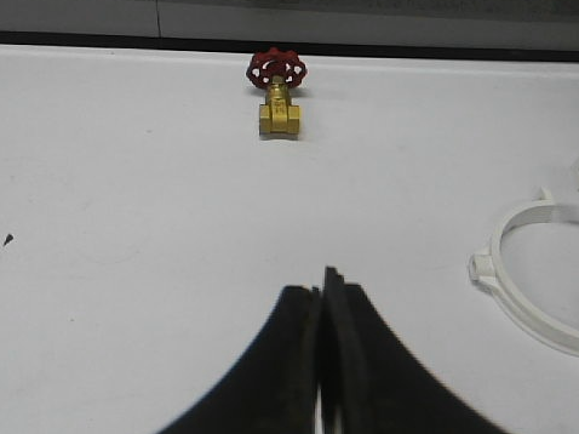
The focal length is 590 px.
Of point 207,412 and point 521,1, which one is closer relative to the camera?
point 207,412

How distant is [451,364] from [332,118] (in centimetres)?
24.1

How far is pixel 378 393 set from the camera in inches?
3.09

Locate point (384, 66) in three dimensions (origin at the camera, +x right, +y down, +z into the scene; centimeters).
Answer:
(9.3, -14.8, 57.4)

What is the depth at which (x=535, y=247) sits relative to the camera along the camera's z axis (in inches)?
17.14

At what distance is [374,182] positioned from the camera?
471mm

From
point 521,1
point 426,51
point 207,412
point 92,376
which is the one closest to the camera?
point 207,412

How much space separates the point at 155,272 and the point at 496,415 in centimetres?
23.0

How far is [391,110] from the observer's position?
0.530 meters

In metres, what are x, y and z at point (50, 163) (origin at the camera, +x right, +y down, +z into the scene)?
(-0.181, -0.041, 0.463)

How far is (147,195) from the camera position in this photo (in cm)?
44.8

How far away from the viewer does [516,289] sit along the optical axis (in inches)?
15.45

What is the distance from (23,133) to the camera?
48.2cm

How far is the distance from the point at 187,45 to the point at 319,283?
29.4cm

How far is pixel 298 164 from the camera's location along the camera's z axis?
48.0 cm

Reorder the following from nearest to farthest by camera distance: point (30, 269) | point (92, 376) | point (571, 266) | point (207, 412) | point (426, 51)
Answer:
point (207, 412) < point (92, 376) < point (30, 269) < point (571, 266) < point (426, 51)

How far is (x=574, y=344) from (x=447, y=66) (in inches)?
12.17

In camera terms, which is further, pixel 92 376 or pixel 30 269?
pixel 30 269

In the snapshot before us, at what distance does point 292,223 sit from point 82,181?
0.160 metres

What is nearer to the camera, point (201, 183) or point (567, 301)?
point (567, 301)

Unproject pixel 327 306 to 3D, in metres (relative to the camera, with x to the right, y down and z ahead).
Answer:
(0.007, 0.017, 0.117)

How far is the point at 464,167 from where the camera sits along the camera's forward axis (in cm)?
48.8

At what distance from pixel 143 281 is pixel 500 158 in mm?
307
